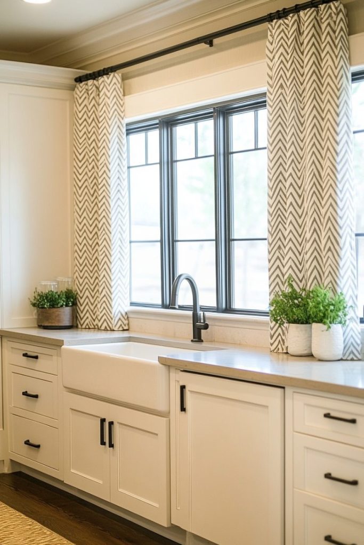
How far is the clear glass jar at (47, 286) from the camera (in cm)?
442.6
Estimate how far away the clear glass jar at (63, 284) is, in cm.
452.0
